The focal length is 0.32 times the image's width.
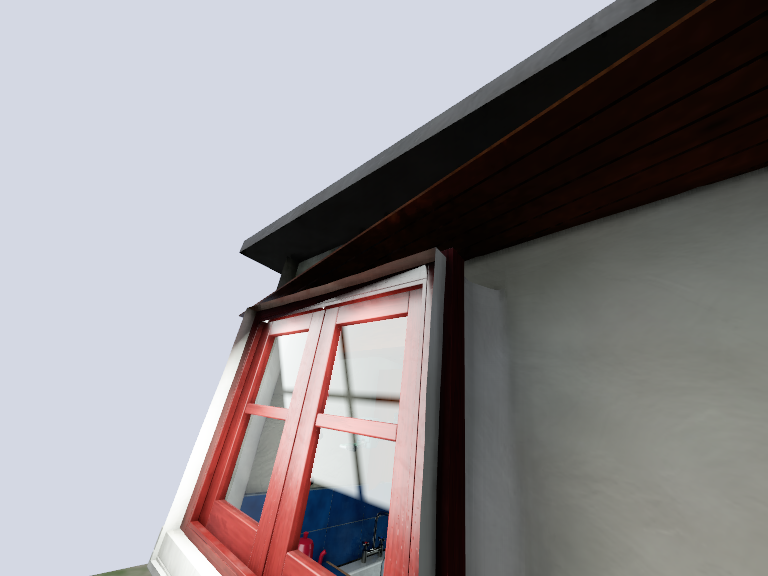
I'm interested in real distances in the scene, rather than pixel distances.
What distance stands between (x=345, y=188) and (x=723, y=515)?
4.411 feet

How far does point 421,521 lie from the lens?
45.4cm

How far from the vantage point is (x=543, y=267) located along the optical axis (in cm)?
80.9

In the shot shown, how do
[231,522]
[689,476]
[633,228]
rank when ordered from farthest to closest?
[231,522] → [633,228] → [689,476]

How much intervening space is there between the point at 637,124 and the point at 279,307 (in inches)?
49.59

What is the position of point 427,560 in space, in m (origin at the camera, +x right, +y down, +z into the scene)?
(0.071, 0.446, 0.445)

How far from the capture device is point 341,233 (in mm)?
1519

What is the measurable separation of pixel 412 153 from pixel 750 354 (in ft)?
3.258

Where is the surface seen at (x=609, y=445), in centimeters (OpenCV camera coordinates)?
(47.3, 33.0, 56.9)

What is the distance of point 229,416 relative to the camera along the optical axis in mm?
1116

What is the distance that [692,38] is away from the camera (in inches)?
16.81

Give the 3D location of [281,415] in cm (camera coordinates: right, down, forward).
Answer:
(-35.5, 44.2, 94.1)

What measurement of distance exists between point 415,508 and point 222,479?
0.868 meters

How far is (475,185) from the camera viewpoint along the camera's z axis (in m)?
0.707

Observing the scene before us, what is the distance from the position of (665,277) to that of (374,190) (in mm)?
990

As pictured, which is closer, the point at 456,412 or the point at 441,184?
the point at 456,412

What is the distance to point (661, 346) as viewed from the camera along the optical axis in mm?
580

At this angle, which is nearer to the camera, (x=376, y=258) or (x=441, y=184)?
(x=441, y=184)

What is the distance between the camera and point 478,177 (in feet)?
2.239

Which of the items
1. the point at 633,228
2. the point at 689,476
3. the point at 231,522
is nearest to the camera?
the point at 689,476

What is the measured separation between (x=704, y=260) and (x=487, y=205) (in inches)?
18.71

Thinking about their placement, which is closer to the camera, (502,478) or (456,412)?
(456,412)

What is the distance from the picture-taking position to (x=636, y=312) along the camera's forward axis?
2.065ft
